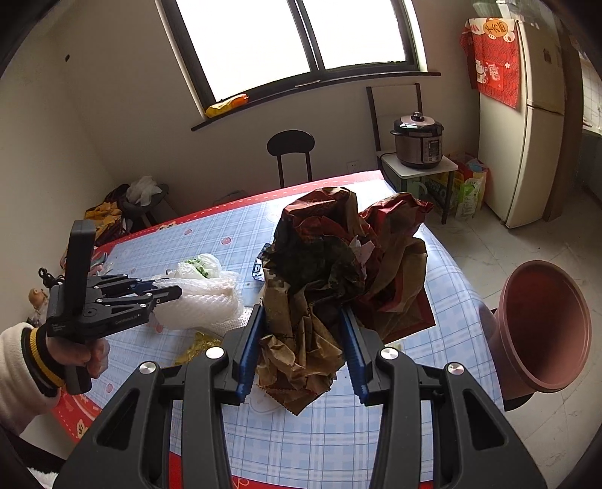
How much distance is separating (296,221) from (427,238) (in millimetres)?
315

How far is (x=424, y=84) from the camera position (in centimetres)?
101.9

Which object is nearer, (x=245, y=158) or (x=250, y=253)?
(x=250, y=253)

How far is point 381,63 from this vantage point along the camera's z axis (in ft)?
3.49

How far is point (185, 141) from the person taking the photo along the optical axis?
46.39 inches

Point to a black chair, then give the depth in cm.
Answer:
(291,150), 101.1 cm

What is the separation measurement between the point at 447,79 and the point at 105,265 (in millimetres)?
2122

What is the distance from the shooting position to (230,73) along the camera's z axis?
41.30 inches

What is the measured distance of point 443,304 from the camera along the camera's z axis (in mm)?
254

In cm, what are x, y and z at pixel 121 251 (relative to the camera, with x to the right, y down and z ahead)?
(-70.2, 0.4, 71.4)

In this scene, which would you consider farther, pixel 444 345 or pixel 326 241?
pixel 444 345

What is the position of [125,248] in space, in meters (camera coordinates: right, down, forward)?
(-0.681, -0.008, 0.719)

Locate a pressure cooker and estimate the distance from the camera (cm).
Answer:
[418,145], 95.8 cm

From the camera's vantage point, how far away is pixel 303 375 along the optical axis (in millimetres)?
95

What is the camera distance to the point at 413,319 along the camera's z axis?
12.4 cm

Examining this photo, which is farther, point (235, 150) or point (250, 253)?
point (235, 150)

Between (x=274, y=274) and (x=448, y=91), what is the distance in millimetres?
1725

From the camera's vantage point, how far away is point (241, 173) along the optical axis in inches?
54.61

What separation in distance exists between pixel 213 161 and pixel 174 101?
47.6cm

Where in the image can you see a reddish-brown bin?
[542,331]

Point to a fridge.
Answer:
[538,124]
